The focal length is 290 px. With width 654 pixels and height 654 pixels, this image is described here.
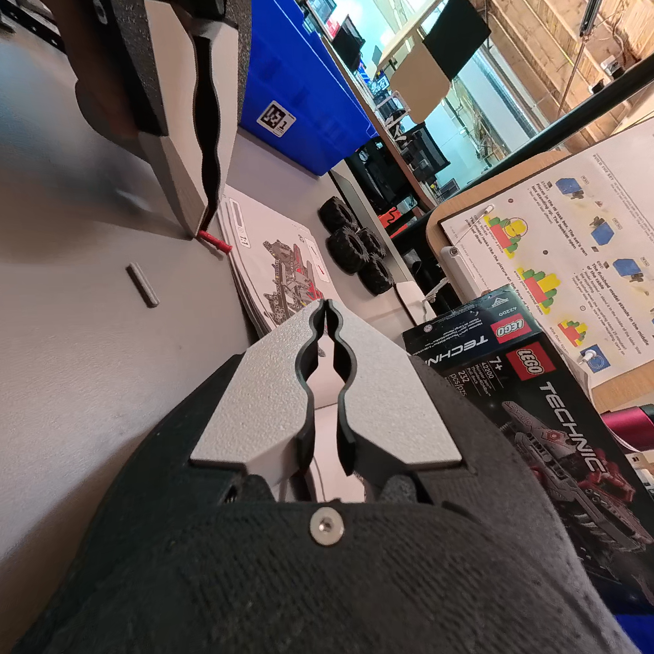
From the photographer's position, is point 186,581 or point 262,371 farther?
point 262,371

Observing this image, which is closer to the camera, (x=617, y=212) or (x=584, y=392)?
(x=584, y=392)

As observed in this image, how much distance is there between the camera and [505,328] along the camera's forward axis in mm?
297

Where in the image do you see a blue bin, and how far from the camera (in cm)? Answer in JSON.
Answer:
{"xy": [298, 96], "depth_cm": 30.9}

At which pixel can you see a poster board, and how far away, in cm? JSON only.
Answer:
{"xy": [594, 225], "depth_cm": 38.8}

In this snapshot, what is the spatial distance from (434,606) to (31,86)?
0.258 meters

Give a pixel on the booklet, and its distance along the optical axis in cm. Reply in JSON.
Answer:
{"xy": [280, 266], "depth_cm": 24.1}

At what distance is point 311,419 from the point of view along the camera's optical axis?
2.89 inches

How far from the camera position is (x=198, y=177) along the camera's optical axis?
5.99 inches

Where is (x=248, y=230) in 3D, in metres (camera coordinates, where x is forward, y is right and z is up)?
(0.231, -0.064, 0.078)

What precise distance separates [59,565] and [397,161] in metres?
1.869

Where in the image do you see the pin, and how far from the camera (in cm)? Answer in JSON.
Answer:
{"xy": [216, 244], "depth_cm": 18.9}

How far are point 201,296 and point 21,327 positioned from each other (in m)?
0.077

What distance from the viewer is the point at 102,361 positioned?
11.4 cm

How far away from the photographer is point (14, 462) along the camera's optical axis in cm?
8.4

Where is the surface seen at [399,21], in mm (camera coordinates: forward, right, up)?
(4985, 1254, 5304)

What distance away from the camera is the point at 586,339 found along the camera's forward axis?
37.2 cm

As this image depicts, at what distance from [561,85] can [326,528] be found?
23.903 feet

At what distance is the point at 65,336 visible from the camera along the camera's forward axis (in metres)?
0.108

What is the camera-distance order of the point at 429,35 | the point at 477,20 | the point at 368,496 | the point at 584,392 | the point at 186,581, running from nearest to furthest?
1. the point at 186,581
2. the point at 368,496
3. the point at 584,392
4. the point at 477,20
5. the point at 429,35

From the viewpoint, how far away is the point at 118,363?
0.118m

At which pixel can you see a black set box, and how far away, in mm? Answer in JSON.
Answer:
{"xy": [538, 392], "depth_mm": 273}
